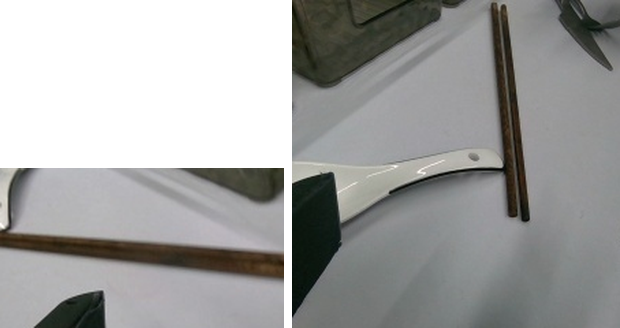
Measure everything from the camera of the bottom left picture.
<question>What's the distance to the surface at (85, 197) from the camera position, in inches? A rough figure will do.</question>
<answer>Roughly 11 in from the viewpoint.</answer>
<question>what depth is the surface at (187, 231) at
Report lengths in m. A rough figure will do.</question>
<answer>It's about 0.22 m away.</answer>
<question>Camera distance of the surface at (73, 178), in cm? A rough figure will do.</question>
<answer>Maybe 30 cm.</answer>
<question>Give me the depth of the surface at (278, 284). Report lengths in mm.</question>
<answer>175 mm from the camera.</answer>
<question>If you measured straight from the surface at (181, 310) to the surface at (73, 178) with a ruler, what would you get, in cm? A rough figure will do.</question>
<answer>Close to 17 cm.</answer>
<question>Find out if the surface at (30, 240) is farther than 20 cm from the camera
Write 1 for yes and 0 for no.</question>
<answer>1</answer>
